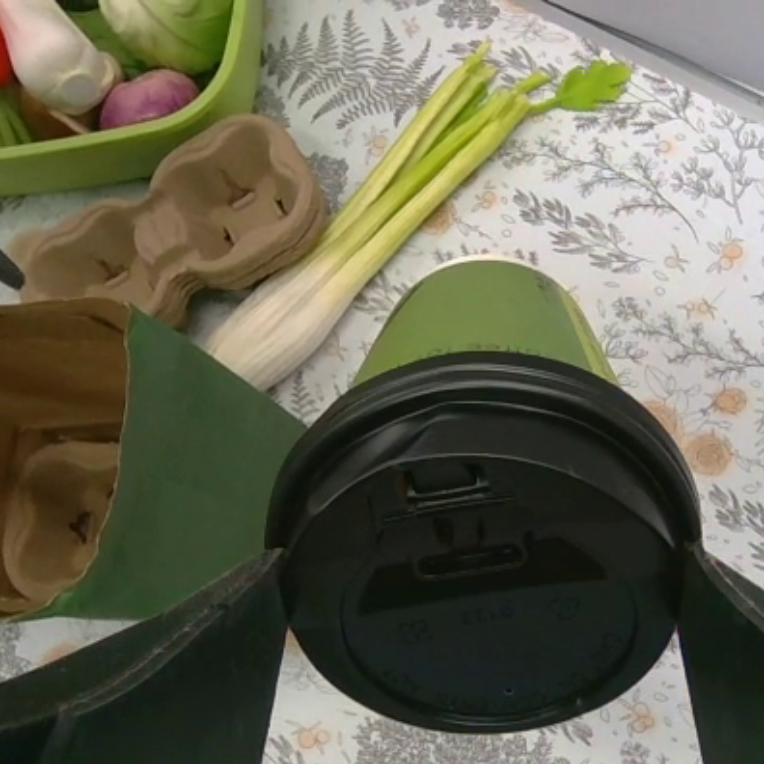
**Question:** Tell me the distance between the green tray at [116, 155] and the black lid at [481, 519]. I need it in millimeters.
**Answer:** 522 mm.

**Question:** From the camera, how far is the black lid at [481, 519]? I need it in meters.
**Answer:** 0.134 m.

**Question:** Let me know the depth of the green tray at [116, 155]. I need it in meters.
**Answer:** 0.524 m.

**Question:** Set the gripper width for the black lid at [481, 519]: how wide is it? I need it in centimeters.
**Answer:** 8.2 cm.

